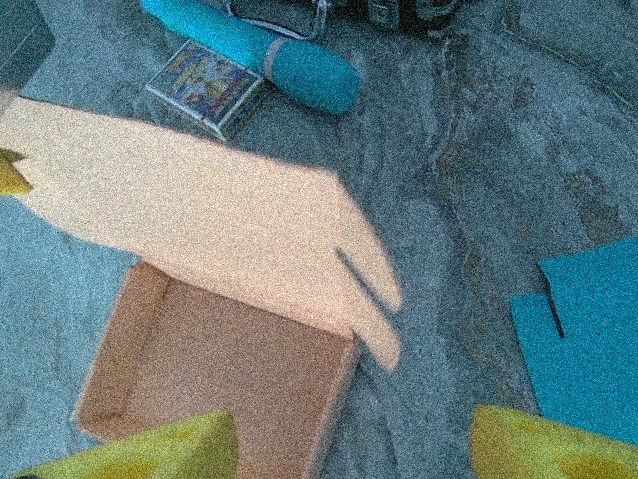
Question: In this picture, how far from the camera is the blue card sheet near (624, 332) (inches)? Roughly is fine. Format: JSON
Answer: {"value_in": 10}

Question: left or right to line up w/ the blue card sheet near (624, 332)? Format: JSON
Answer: {"value": "right"}

